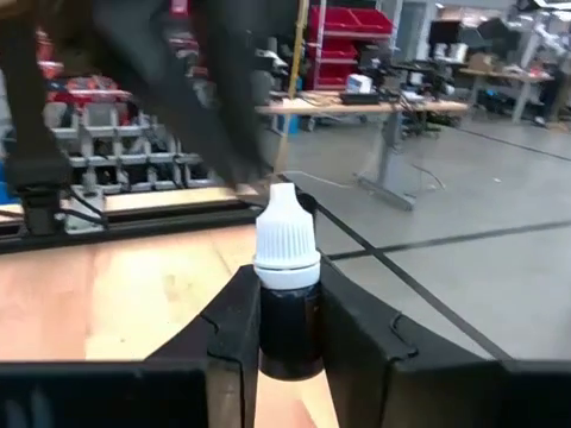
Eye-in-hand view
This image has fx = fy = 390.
Check the length of the white cap.
Answer:
2.7 cm.
How wide does the white cap measure?
Answer:
It measures about 1.4 cm.
Estimate depth: the white cap.
Answer:
The depth is 9.3 cm.
